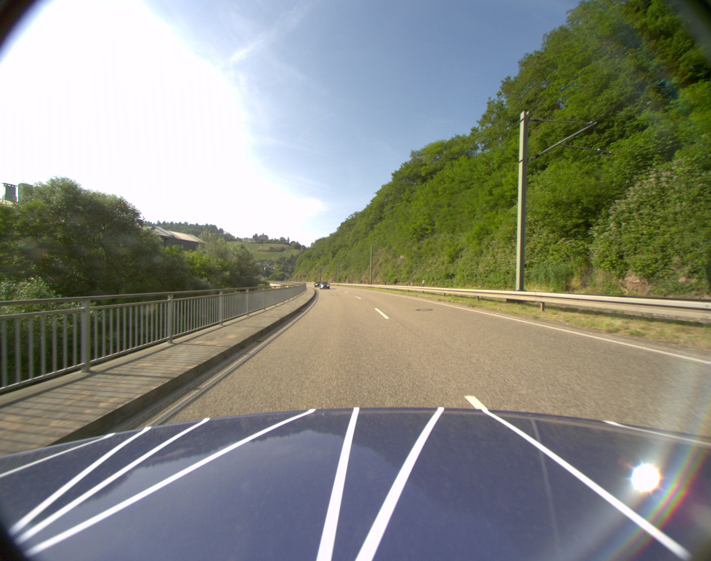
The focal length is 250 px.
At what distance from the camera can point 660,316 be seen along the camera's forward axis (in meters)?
5.13

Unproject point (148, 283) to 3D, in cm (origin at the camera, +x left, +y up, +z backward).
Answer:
(2058, -7, -2465)

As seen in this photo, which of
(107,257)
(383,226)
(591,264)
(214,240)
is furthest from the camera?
(383,226)

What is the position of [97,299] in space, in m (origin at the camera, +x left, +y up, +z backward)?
(23.80, -1.48, -22.93)

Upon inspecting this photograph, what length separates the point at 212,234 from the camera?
61.4 meters

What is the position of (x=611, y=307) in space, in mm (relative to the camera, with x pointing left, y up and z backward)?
(-6259, -594, -6152)

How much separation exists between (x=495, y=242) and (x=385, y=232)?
45526 millimetres

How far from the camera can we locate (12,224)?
19333 mm

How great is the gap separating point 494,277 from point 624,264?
10.1m

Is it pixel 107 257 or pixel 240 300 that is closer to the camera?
pixel 240 300

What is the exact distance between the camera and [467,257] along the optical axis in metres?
28.9

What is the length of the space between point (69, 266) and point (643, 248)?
3981 cm

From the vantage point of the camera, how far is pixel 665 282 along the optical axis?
11142mm

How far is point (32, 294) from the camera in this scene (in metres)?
15.6

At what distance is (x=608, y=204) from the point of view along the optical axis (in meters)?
15.1

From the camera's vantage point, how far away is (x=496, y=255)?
24391 millimetres

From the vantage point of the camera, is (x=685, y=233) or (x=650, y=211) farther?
(x=650, y=211)

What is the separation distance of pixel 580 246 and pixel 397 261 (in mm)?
40404

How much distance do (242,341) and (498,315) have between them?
9140mm

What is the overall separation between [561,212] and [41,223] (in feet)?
129

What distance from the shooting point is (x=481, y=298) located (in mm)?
12774

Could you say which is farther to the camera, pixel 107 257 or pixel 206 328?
pixel 107 257

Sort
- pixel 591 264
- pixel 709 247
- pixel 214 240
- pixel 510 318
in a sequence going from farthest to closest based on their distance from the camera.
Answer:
pixel 214 240 > pixel 591 264 > pixel 709 247 > pixel 510 318
